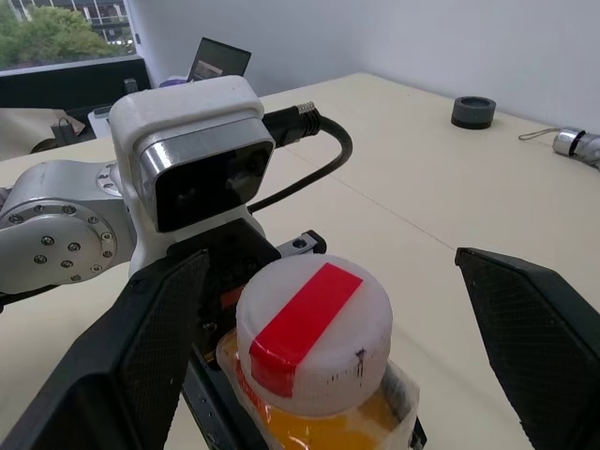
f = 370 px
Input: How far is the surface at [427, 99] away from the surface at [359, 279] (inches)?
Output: roughly 27.1 inches
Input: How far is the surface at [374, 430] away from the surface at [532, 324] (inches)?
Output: roughly 2.0 inches
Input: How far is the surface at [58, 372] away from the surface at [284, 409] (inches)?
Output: roughly 2.2 inches
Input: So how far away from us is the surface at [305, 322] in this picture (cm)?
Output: Looks like 9.4 centimeters.
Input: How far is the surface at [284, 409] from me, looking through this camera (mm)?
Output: The depth is 95 millimeters.
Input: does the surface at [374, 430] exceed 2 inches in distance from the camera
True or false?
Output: True
